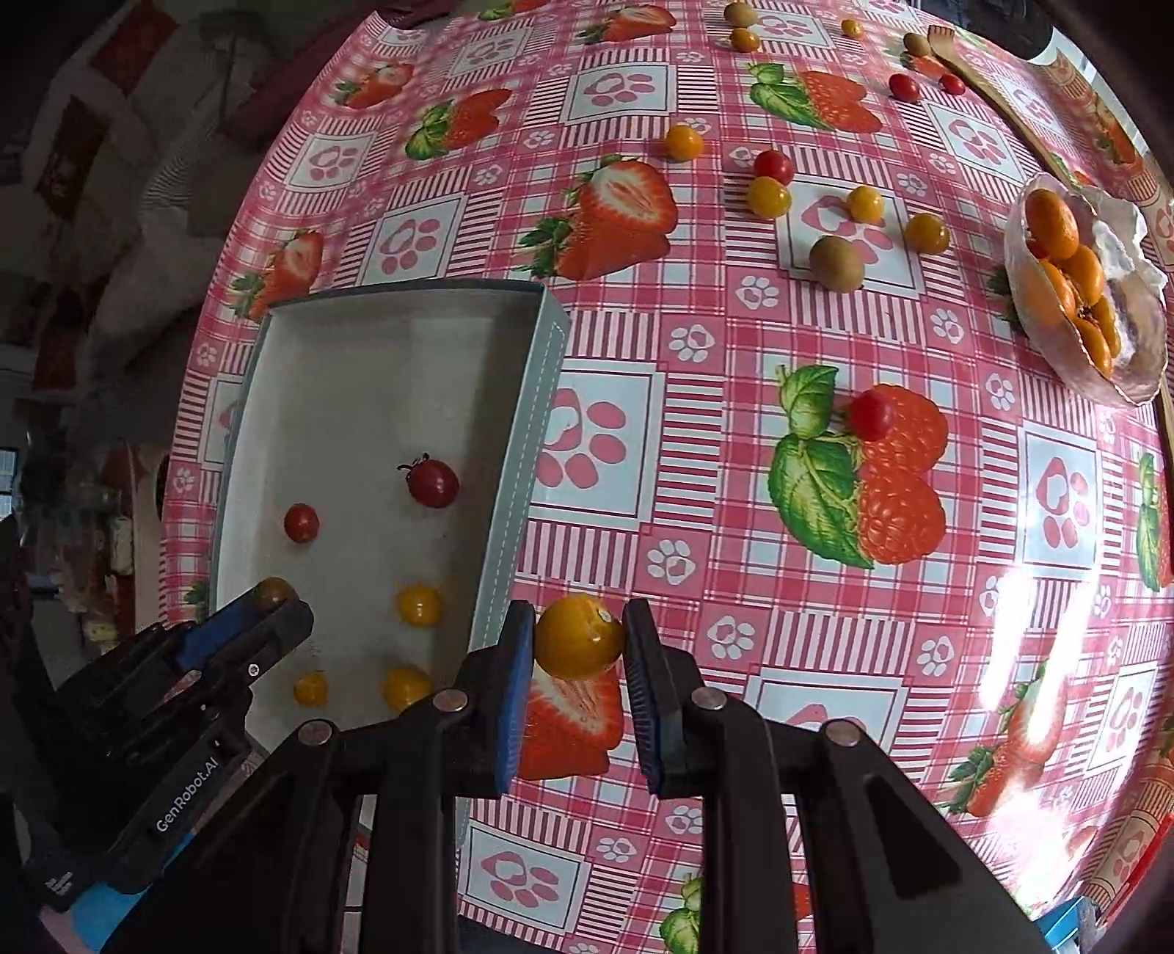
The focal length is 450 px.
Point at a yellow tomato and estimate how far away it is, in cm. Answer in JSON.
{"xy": [577, 634], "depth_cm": 11.0}
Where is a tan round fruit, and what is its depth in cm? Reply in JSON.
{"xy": [837, 266], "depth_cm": 14.6}
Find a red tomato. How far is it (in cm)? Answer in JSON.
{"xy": [772, 164], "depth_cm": 16.0}
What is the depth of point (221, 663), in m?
0.12
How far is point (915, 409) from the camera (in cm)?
15.3
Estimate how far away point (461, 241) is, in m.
0.23
